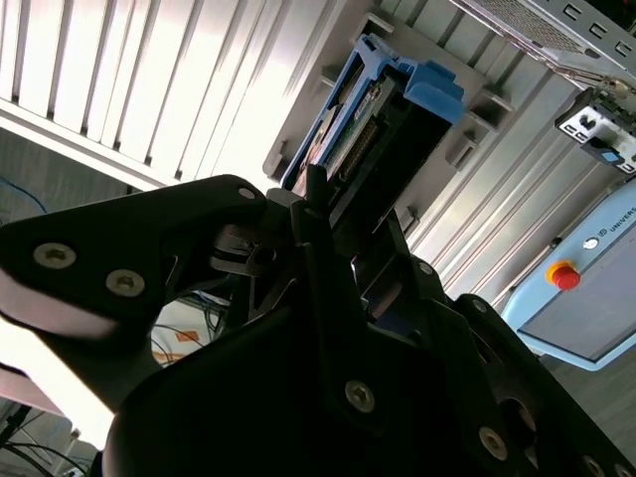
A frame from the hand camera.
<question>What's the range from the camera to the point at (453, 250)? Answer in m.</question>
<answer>roughly 0.534 m</answer>
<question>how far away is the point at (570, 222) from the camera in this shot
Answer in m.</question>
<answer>roughly 0.505 m</answer>
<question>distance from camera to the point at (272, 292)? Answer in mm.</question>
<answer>roughly 107 mm</answer>
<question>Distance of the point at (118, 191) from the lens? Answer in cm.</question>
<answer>roughly 141.5 cm</answer>
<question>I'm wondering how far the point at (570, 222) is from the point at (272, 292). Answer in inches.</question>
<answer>roughly 20.7 in</answer>
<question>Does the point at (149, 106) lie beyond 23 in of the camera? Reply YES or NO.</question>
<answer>NO</answer>
